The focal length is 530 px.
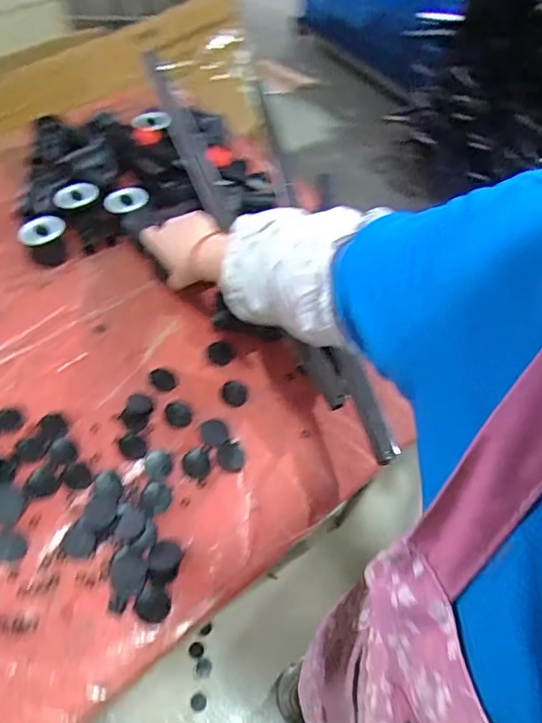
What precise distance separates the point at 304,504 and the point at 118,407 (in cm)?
24.6

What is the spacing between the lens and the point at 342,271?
393mm

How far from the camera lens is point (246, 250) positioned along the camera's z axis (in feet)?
1.629

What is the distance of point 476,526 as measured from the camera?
232mm

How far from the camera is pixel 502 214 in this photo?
272 mm

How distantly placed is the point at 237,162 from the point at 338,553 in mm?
960

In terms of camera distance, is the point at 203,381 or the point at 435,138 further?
the point at 435,138

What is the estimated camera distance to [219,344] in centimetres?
68.4

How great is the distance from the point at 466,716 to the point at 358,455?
0.402m

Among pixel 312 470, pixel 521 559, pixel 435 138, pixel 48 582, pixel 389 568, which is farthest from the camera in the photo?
pixel 435 138

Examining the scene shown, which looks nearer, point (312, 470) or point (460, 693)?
point (460, 693)

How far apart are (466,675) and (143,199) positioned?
0.706 metres

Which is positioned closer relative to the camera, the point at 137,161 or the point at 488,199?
the point at 488,199

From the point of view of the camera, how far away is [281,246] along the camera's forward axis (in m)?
0.453

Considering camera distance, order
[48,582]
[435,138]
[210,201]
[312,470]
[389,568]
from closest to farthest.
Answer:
1. [389,568]
2. [48,582]
3. [312,470]
4. [210,201]
5. [435,138]

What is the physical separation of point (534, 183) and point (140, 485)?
47.0cm

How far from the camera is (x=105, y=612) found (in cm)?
49.6

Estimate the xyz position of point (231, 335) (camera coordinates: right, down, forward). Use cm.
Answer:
(-5.2, -3.4, 69.1)

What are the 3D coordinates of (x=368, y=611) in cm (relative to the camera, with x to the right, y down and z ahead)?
(9.7, 24.9, 52.3)

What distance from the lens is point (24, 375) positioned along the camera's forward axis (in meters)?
0.636

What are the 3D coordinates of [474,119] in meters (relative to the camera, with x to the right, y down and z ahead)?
(0.623, -0.740, 1.626)

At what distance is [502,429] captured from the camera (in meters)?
0.228

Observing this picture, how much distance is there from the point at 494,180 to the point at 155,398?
1475mm
